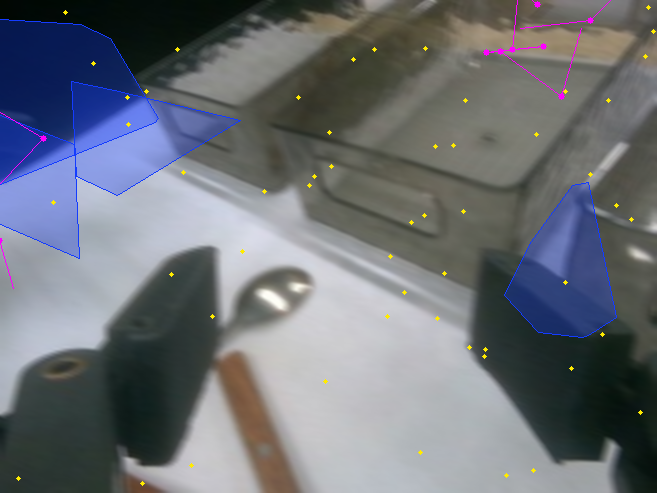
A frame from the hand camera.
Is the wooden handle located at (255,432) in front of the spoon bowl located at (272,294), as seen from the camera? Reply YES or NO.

YES

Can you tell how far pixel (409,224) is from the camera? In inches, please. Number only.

10.5

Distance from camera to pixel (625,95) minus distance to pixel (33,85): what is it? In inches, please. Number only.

-18.6

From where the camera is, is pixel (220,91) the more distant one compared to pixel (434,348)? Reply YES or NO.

YES

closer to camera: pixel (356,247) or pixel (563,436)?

pixel (563,436)

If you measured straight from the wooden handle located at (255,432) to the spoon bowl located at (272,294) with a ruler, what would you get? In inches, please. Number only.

3.5

